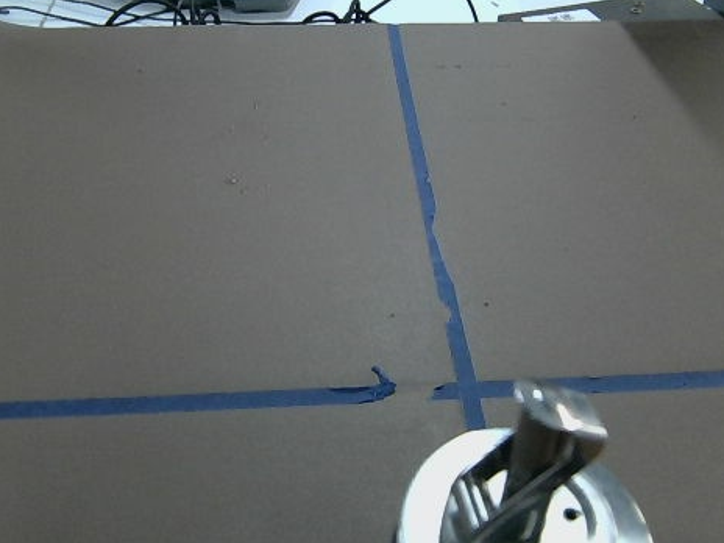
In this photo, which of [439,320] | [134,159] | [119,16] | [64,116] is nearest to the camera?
[439,320]

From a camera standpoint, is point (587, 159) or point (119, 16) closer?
point (587, 159)

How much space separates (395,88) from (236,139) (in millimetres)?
141

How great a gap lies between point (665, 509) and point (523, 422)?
202 mm

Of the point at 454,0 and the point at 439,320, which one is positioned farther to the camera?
the point at 454,0

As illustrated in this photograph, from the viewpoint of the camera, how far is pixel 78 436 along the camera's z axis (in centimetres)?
34.5

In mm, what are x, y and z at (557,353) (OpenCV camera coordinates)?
(105, 44, 392)

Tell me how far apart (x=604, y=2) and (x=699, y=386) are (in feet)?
1.77

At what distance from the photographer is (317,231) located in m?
0.45

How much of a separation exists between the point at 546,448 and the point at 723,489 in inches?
8.69

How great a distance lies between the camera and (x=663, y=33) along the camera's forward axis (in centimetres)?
65.6

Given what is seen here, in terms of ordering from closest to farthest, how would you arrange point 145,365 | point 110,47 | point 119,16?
point 145,365 → point 110,47 → point 119,16

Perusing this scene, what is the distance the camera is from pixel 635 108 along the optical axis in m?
0.56

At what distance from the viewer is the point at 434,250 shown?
444 millimetres

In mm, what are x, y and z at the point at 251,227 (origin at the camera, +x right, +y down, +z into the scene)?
(-69, -28, 453)

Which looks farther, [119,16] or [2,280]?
[119,16]

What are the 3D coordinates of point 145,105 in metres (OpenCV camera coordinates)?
(-0.166, -0.127, 0.546)

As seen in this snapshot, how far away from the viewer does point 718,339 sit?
0.40m

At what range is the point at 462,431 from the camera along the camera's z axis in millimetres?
355

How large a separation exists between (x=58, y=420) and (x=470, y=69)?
0.42 metres

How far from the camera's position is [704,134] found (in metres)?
0.54

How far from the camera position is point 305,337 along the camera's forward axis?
39.2 cm

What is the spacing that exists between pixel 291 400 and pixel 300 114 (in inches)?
10.17
